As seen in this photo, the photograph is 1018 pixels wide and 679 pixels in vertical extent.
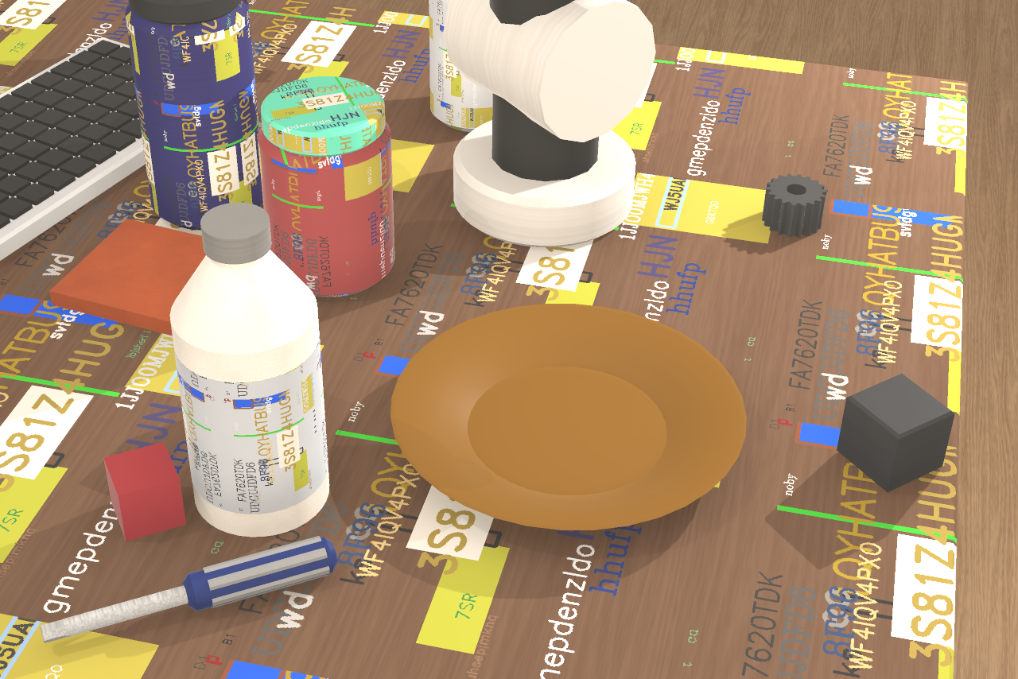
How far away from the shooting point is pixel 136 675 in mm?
707

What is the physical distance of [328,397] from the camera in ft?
2.833

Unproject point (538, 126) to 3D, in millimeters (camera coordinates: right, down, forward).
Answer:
(17, -126, 955)

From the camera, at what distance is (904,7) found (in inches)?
117.42

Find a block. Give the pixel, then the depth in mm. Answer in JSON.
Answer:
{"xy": [895, 432], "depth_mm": 790}

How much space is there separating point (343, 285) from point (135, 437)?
157 mm

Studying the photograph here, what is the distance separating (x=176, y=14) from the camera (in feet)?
2.957

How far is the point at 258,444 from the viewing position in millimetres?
743

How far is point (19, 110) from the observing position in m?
1.073

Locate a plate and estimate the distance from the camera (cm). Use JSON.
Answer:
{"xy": [568, 417], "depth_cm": 84.8}

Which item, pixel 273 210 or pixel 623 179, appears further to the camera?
pixel 623 179

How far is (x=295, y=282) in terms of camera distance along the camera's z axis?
0.731 metres

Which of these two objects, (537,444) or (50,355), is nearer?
(537,444)

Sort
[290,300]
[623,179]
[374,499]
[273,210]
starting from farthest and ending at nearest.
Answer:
1. [623,179]
2. [273,210]
3. [374,499]
4. [290,300]

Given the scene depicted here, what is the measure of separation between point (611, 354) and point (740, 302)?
10.1cm

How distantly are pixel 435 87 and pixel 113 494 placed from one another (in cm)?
41.7

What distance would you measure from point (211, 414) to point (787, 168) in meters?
0.480

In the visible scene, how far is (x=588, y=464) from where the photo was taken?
2.683 feet

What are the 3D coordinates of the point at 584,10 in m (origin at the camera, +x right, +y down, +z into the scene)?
(0.042, -0.183, 0.900)
